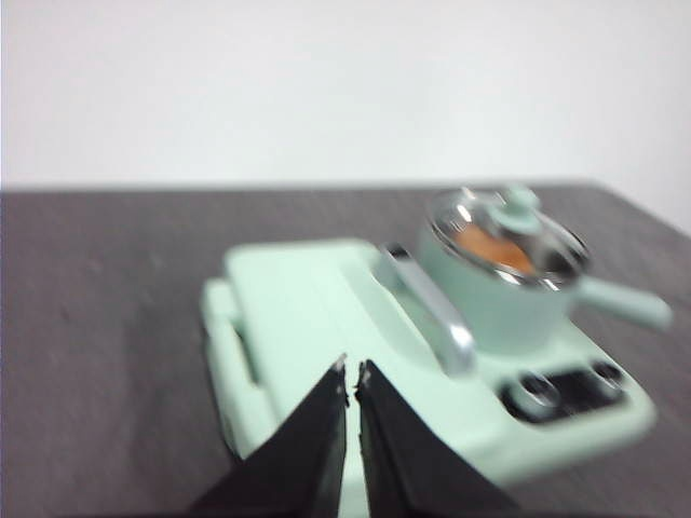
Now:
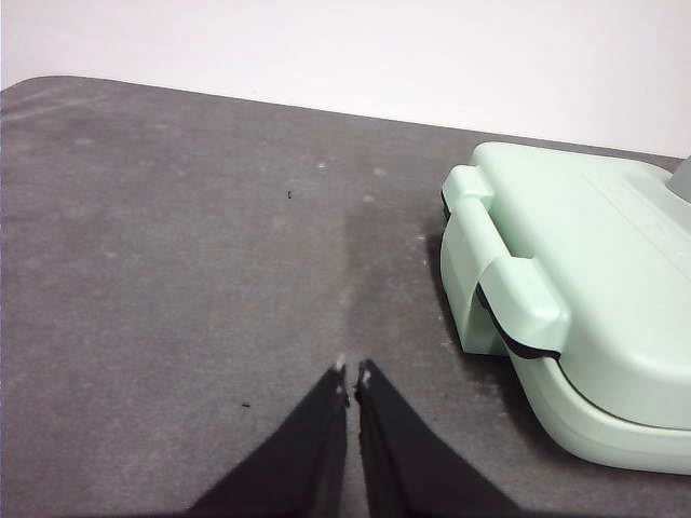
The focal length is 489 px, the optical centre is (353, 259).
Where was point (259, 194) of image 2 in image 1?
[31, 324]
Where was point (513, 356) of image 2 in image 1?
hidden
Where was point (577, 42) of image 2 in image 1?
[322, 105]
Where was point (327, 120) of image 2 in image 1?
[100, 202]
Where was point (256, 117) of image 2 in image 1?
[19, 214]
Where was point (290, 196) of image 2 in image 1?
[66, 317]
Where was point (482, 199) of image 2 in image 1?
[230, 319]
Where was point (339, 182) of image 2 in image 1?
[117, 286]
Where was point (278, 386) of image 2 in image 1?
out of view
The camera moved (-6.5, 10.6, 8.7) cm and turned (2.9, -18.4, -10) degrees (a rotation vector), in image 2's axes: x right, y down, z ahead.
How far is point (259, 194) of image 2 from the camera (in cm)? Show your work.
Same point in image 1: (31, 324)
Lens distortion: small
Corrected for the turn = (31, 324) rotated by (-2.9, 18.4, 10) degrees = (214, 302)
Disparity in y = 302 - 194 = 108 px
Pixels from centre = 302 - 259 = 43 px
Depth = (focal length * move down - pixels from centre * move ahead) / disparity = (489 * 10.6 - 43 * 8.7) / 108 = (5183.4 - 374.1) / 108 = 4809.3 / 108 = 44.5 cm
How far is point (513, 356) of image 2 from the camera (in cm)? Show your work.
Same point in image 1: hidden, so can't triangulate
Depth ≈ 26.8 cm
